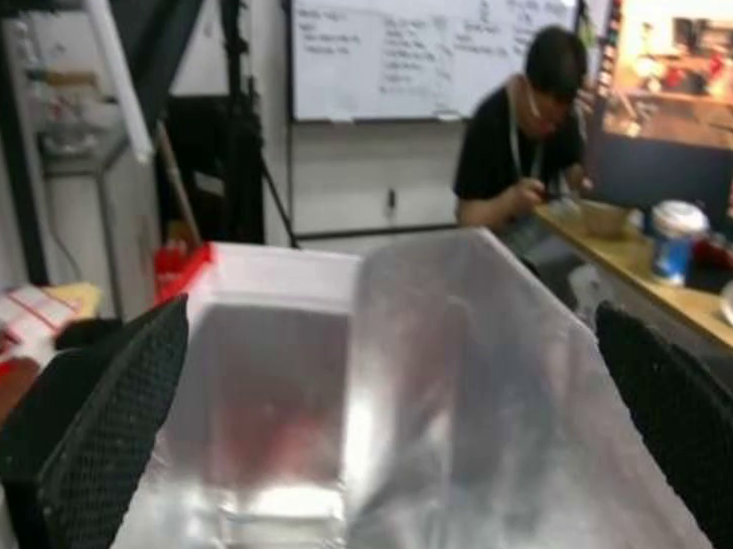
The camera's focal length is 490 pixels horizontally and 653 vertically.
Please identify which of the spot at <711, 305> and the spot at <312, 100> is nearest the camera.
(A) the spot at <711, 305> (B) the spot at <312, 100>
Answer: A
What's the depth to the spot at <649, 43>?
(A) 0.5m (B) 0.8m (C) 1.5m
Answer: C
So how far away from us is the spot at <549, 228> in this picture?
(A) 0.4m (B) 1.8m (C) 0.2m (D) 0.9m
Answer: B
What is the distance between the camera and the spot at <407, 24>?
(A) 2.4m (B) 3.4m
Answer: A
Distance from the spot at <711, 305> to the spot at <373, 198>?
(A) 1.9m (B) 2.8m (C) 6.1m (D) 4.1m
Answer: A
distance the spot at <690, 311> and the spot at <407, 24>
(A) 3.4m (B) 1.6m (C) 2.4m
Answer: B
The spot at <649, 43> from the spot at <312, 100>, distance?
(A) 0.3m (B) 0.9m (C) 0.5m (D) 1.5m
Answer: D
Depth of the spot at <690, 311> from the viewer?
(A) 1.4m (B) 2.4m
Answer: A
